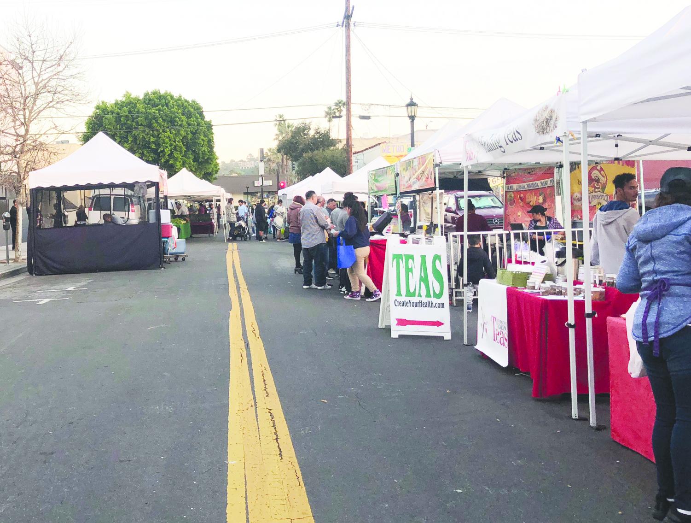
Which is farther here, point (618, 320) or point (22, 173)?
point (22, 173)

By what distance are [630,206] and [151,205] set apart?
17.8 metres

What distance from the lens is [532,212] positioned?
460 inches

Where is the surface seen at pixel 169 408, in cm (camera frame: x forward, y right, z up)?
(525, -144, -120)

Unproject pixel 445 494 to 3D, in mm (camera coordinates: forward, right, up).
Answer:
(3652, 572, -1326)

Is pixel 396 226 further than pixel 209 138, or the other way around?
pixel 209 138

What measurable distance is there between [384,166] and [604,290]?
12.2m

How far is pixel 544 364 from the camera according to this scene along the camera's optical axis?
17.7 ft

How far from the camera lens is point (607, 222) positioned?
6895 mm

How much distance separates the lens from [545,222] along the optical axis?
11750mm

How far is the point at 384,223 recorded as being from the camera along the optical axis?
43.4 feet

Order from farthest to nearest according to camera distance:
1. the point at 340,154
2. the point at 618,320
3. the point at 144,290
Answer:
the point at 340,154
the point at 144,290
the point at 618,320

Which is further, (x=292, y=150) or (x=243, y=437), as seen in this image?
(x=292, y=150)

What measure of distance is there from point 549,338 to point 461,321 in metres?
3.70

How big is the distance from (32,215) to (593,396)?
15656 mm

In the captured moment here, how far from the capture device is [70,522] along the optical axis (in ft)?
11.0

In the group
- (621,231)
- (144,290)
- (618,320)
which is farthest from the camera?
(144,290)

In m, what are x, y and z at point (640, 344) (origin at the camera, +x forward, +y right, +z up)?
(3.40, 1.57, -0.44)

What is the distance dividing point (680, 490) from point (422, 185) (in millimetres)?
8969

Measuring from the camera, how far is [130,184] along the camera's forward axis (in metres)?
17.2

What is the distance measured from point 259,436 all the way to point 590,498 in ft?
7.25

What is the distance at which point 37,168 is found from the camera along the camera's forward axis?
2091 centimetres

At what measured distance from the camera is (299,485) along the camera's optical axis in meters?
3.78
